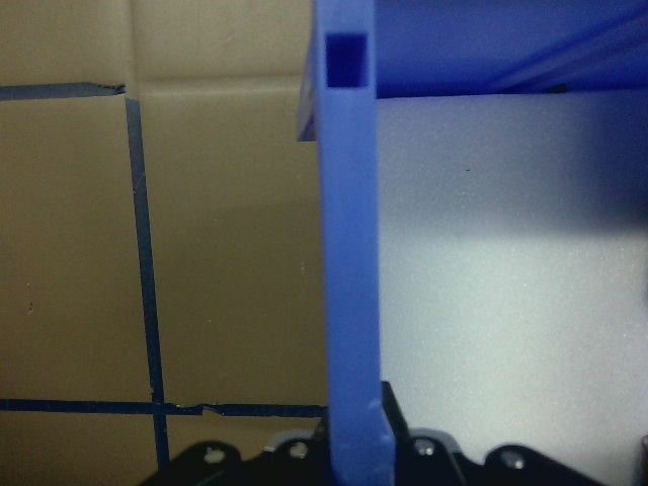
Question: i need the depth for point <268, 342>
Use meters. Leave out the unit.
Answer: 0.343

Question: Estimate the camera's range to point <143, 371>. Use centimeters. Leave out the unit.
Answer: 35.6

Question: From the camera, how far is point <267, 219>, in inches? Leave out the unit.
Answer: 13.0

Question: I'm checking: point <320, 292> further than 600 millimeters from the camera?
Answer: No.

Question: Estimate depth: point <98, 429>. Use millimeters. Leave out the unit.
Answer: 368

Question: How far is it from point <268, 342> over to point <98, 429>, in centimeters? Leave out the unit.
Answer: 15.8

